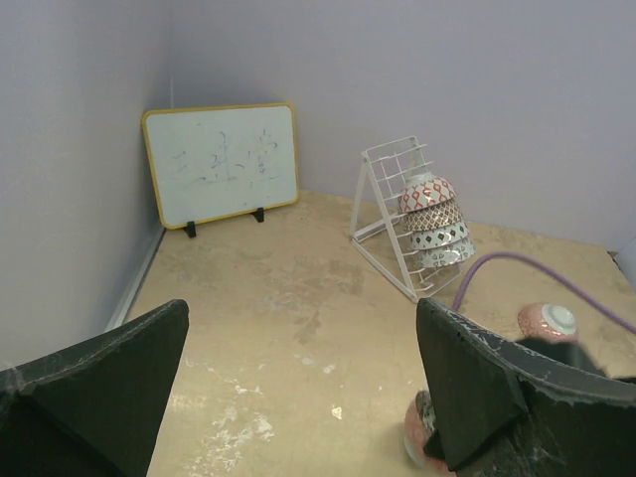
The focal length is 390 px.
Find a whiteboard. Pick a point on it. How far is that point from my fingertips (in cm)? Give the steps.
Where the fingertips would meet: pixel (301, 306), depth ≈ 14.8 cm
Whiteboard: pixel (222, 161), depth ≈ 74.5 cm
Forward = object depth - fingertip depth = 74.5 - 14.8 = 59.7 cm
Right of the fingertips ≈ -18.7 cm
Down from the fingertips ≈ -18.0 cm
Total distance = √(forward² + right² + down²) = √(59.7² + (-18.7)² + (-18.0)²) = 65.1 cm
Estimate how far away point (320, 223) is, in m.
0.859
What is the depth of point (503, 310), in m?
0.798
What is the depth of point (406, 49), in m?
0.716
